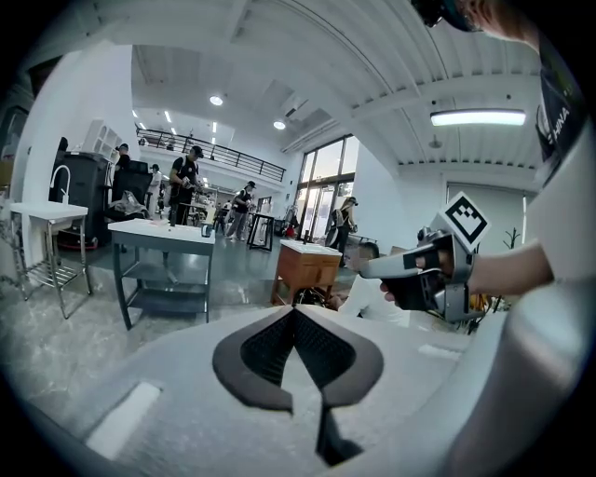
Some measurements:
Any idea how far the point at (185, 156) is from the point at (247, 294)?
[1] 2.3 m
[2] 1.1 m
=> [1]
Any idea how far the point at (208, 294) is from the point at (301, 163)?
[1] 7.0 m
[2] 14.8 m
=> [1]
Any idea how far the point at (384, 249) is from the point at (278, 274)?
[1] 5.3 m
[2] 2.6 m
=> [2]
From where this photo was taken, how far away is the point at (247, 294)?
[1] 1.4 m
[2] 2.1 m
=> [1]
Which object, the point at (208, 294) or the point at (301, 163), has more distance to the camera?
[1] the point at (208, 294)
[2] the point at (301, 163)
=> [2]
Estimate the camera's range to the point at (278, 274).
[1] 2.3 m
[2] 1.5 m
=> [2]
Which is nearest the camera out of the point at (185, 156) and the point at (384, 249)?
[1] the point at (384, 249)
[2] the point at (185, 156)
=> [2]
